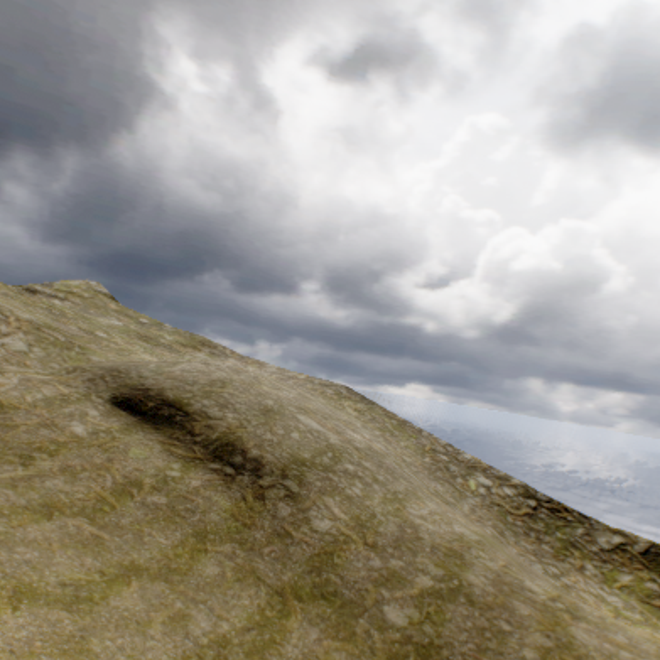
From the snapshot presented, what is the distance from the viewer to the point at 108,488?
1548cm

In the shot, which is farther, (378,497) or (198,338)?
(198,338)

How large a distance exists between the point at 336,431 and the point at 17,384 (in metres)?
14.5

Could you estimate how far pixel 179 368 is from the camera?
25.2m

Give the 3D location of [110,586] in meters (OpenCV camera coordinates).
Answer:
(-4.98, 5.86, 11.14)

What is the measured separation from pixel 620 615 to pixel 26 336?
109 ft

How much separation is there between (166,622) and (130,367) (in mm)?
16189

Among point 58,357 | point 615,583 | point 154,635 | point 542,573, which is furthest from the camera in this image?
point 615,583

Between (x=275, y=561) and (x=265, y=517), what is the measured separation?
6.41ft

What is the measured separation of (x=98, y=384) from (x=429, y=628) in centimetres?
1684

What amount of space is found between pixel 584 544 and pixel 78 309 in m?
40.5

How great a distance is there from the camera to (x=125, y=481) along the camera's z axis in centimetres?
1621

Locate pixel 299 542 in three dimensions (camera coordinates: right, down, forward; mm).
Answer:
(-950, 6524, 15757)

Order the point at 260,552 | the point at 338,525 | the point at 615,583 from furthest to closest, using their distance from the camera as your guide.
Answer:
1. the point at 615,583
2. the point at 338,525
3. the point at 260,552

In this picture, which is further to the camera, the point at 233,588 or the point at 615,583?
the point at 615,583

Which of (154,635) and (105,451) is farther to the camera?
(105,451)

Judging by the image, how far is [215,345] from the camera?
49.0 meters

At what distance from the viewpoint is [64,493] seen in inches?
562

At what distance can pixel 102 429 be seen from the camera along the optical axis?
18760 millimetres

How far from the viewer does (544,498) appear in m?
37.5

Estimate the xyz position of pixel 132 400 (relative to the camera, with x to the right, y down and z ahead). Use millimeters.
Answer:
(-8340, 3053, 21624)

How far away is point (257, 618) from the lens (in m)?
12.4

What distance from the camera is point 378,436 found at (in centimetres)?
3461
